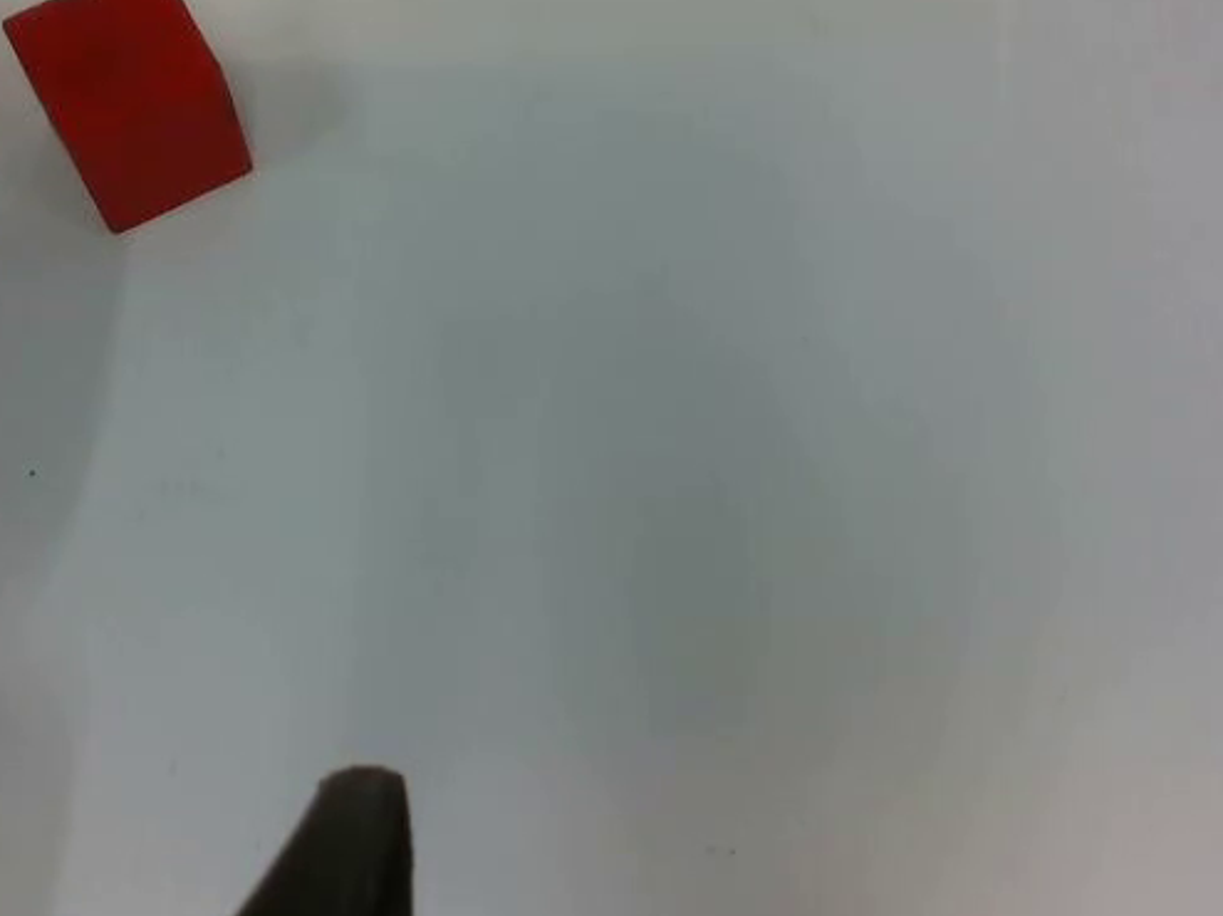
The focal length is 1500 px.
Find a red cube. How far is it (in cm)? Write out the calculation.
Pixel: (129, 92)
Endpoints: (57, 130), (214, 55)
Apparent size = sqrt((214 - 57)^2 + (130 - 55)^2) = 174 px
Actual size ≈ 4.8 cm
Distance from the camera = focal length * actual size / apparent size = 1500 * 4.8 / 174 = 41.4 cm
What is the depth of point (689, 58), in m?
0.483
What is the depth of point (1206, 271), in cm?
44.8
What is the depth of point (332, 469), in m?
0.430
